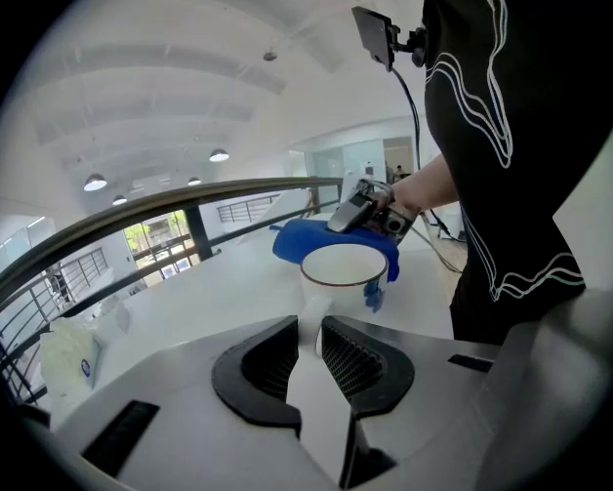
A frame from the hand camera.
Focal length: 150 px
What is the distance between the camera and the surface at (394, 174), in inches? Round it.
about 169 inches
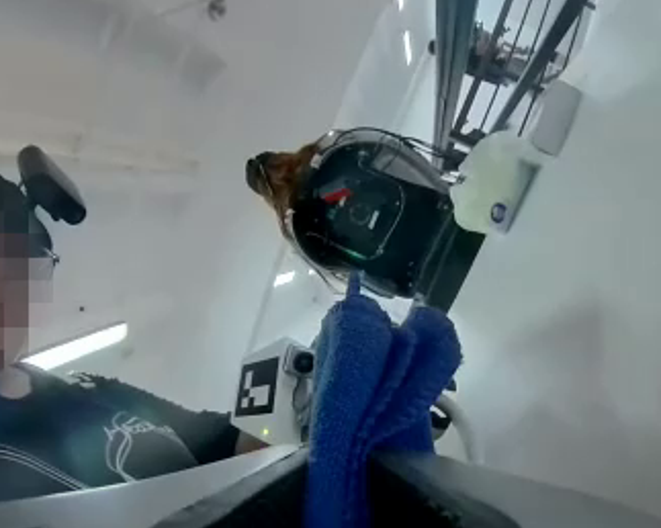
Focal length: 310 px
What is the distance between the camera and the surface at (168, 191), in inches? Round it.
about 133 inches
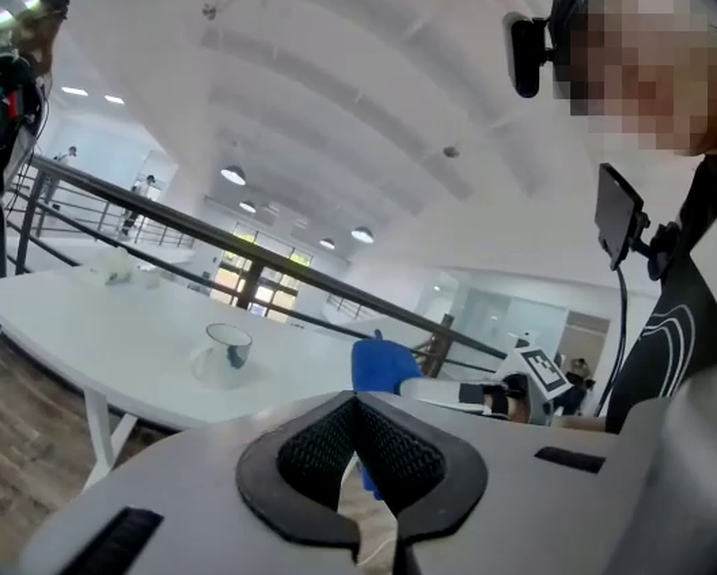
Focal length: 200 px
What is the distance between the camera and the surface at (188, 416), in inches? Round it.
about 8 inches
